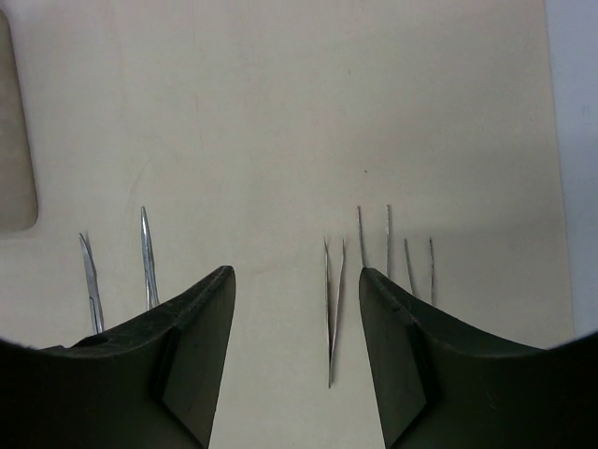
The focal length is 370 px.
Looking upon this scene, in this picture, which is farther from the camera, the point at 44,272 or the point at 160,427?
the point at 44,272

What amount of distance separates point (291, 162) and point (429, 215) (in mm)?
104

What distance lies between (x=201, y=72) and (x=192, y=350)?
0.250m

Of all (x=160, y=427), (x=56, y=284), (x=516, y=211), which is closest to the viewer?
(x=160, y=427)

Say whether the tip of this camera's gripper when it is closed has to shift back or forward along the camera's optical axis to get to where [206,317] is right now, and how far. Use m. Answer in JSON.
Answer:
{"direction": "back", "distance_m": 0.041}

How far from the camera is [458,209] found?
237mm

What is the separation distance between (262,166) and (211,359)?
0.186 meters

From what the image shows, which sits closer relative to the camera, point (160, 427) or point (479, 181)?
point (160, 427)

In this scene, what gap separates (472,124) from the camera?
0.228 m

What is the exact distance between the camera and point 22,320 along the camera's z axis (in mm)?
403

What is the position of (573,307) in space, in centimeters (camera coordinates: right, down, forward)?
(16.8, 5.1, 22.1)

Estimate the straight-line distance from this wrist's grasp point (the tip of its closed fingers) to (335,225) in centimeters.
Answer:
12.2

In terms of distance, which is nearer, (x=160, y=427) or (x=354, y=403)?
(x=160, y=427)

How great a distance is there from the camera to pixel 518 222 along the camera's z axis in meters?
0.226

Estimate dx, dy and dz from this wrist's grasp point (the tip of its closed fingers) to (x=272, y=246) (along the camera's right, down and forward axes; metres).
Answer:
(-0.016, -0.001, 0.136)

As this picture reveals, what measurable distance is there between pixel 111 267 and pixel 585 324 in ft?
1.224

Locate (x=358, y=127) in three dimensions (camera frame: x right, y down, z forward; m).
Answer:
(0.042, -0.065, 0.252)

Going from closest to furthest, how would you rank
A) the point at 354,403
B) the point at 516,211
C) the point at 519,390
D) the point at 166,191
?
the point at 519,390, the point at 516,211, the point at 354,403, the point at 166,191

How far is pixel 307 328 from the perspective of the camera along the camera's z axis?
28.4 centimetres

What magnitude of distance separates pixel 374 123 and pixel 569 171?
119 mm

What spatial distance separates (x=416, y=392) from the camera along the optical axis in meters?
0.076

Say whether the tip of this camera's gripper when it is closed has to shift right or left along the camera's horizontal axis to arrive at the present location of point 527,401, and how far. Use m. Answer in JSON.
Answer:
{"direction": "right", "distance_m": 0.031}

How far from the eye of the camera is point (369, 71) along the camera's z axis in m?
0.245

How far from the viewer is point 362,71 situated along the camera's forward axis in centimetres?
24.6

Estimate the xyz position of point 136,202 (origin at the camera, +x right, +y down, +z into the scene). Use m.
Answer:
(-0.143, -0.018, 0.326)

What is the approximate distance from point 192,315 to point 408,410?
5.7cm

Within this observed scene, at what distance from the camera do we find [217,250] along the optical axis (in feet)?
0.995
